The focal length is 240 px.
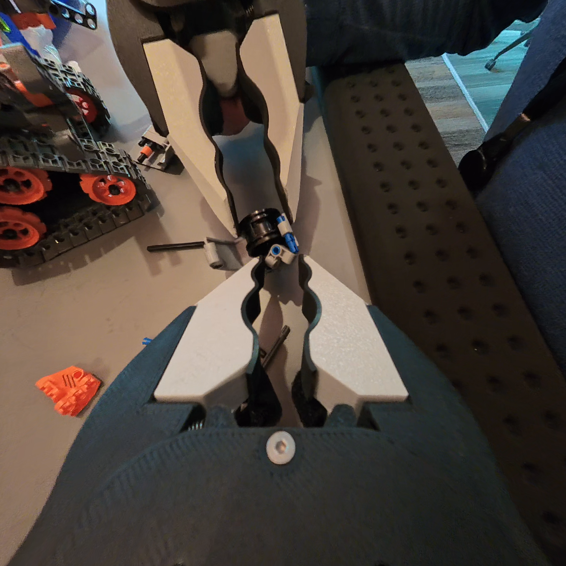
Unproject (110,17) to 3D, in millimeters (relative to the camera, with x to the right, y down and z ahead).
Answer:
(-82, -126, 113)

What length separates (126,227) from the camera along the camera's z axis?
20.7 cm

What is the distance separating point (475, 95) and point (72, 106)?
2735mm

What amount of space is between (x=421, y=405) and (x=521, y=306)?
0.156 meters

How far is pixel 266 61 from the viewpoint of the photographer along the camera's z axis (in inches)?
4.88

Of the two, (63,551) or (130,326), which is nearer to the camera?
(63,551)

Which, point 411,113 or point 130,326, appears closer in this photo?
point 130,326

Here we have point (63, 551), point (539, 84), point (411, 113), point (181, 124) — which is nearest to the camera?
point (63, 551)

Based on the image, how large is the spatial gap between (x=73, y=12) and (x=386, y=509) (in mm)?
334

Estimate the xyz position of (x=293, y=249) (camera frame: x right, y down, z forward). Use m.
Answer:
(0.006, -0.020, 0.142)

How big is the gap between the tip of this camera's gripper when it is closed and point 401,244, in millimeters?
90

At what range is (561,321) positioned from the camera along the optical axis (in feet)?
0.469

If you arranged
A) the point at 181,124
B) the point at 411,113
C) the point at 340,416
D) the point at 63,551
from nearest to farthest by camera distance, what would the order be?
the point at 63,551
the point at 340,416
the point at 181,124
the point at 411,113

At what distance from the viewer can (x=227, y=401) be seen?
6.8cm

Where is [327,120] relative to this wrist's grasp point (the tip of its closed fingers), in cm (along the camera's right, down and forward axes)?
(4.4, -14.7, 8.5)

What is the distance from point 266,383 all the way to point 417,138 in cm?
24.0

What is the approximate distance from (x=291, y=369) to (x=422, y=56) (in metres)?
0.347

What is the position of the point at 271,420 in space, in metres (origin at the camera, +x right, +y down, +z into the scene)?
(-0.007, 0.089, 0.154)

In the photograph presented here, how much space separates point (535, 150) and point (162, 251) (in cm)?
27.1

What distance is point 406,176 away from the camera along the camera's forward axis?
0.641ft

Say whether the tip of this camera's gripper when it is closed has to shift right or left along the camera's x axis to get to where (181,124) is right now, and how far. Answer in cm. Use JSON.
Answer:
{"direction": "left", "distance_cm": 5.3}

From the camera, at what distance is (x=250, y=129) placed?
0.247 metres

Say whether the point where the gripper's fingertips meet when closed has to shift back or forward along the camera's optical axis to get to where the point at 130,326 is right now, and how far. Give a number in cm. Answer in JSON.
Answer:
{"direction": "forward", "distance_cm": 2.6}

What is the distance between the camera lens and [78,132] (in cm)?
19.9

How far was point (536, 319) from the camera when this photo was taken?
0.156m

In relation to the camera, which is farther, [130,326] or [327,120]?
[327,120]

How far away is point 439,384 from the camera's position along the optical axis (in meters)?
0.065
